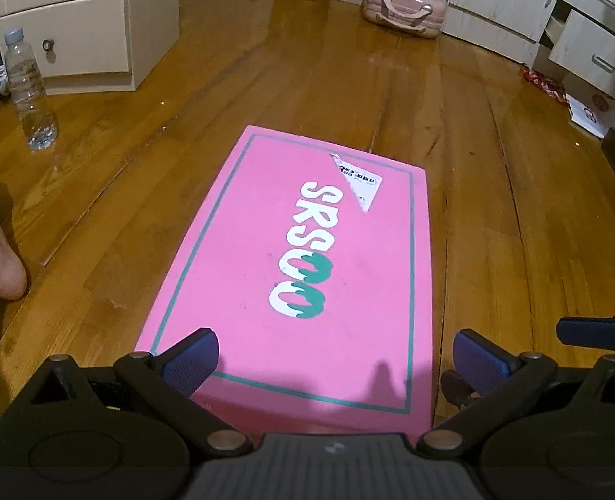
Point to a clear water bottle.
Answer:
[30,89]

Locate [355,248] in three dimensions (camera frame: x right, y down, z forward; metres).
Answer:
(0.038, -0.002, 0.298)

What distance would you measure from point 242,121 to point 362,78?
1.081ft

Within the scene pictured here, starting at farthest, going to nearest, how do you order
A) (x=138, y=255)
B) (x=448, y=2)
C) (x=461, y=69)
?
(x=448, y=2)
(x=461, y=69)
(x=138, y=255)

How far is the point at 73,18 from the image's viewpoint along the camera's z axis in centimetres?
45.7

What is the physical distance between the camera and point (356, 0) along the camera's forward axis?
46.55 inches

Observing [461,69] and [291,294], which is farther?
[461,69]

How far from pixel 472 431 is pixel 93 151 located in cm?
60.0

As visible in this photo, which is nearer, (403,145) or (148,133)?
(148,133)

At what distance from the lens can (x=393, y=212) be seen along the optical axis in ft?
1.084

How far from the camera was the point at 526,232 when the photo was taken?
51.5 cm

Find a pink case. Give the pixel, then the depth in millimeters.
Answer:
(403, 10), 964 millimeters

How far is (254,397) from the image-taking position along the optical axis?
0.702 ft

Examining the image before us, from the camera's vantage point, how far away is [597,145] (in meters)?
0.831

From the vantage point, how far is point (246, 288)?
0.262 m

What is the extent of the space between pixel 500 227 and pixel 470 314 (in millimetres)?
184

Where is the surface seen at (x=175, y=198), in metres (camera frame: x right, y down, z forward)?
(-0.170, -0.066, 0.456)

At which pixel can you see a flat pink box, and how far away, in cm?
[250, 287], 26.2 cm

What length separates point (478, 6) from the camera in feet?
3.319

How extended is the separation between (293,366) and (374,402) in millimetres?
57
